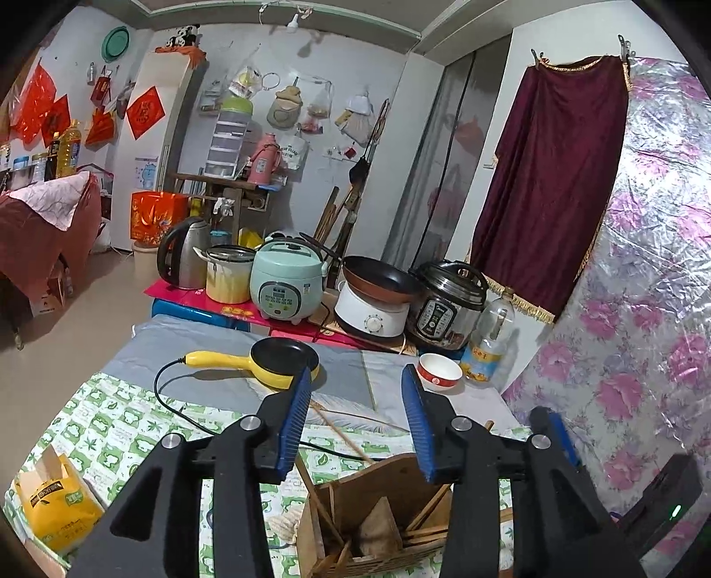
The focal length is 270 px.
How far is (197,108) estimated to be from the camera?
1.521 meters

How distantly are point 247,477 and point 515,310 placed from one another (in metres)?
0.919

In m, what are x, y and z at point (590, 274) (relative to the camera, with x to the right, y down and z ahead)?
(0.564, -0.069, 0.479)

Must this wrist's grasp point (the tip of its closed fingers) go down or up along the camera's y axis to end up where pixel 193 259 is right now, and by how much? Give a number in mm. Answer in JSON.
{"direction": "up", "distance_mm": 168}

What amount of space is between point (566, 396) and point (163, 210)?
206.4 centimetres

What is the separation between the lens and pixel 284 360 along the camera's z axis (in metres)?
0.545

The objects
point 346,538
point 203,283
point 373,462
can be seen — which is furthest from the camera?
point 203,283

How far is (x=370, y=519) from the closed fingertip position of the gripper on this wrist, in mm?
192

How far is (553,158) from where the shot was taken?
62.8 centimetres

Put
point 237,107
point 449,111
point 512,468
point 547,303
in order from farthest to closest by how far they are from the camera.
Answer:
point 449,111 > point 237,107 > point 547,303 > point 512,468

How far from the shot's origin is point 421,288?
0.803m

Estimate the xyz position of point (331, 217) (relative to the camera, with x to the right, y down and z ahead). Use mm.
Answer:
(-205, -701, 2152)

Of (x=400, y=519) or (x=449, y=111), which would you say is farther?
(x=449, y=111)

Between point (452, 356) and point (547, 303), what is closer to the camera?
point (547, 303)

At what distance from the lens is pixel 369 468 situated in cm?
18.7

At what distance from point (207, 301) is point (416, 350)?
662 millimetres

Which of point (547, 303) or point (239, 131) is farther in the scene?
point (239, 131)

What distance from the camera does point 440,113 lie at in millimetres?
1762

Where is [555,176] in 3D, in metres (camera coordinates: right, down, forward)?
(0.624, -0.398, 0.621)

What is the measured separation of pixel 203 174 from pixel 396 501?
2.041 m

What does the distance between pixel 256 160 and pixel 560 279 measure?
1813 mm

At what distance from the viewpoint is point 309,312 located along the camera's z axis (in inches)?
29.86

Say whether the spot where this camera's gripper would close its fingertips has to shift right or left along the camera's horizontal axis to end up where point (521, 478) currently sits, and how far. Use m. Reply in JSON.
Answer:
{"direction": "right", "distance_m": 0.055}

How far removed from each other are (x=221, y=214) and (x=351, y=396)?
61.47 inches

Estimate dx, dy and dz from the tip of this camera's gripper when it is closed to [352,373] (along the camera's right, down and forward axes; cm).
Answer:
(-1.0, 13.5, 51.6)

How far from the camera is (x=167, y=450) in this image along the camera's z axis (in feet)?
0.208

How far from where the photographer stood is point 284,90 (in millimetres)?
1614
